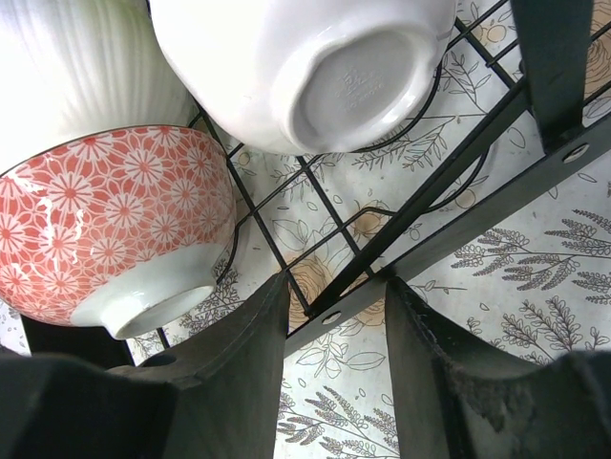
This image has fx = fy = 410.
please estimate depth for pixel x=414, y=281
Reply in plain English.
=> Pixel x=414, y=281 sits 191 millimeters from the camera.
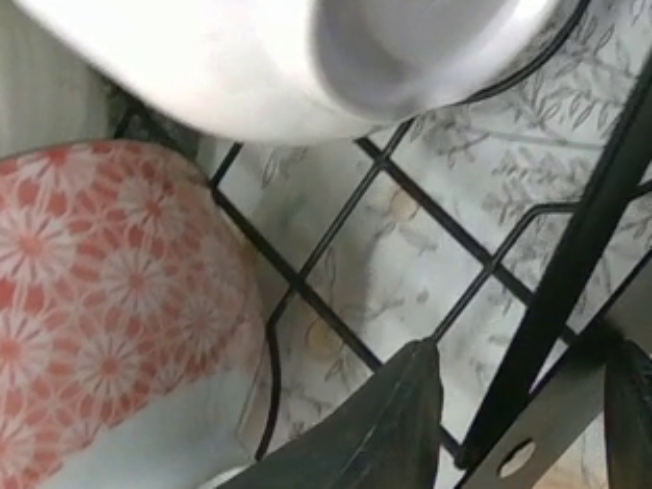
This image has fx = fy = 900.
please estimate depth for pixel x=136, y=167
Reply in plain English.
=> Pixel x=136, y=167 sits 179 millimeters from the camera.
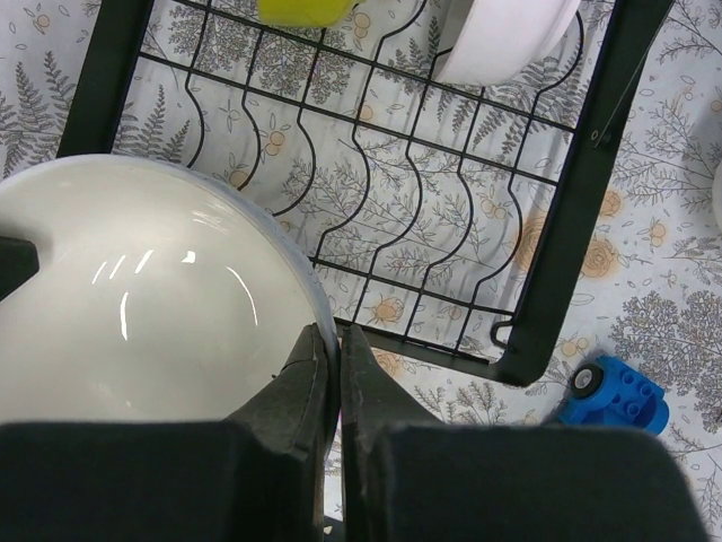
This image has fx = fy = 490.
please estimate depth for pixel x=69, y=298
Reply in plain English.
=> Pixel x=69, y=298 sits 160 millimeters from the camera.
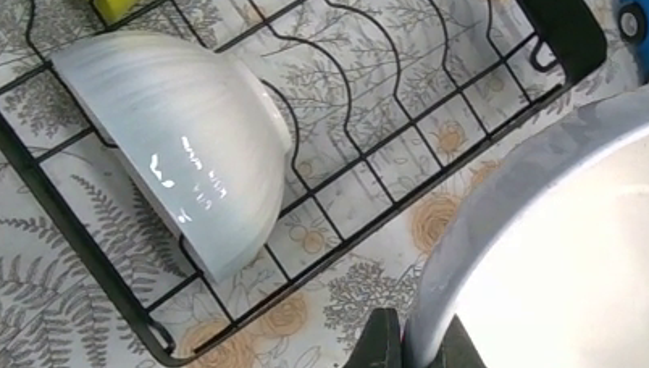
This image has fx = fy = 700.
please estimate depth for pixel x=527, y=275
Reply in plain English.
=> Pixel x=527, y=275 sits 159 millimeters from the camera.
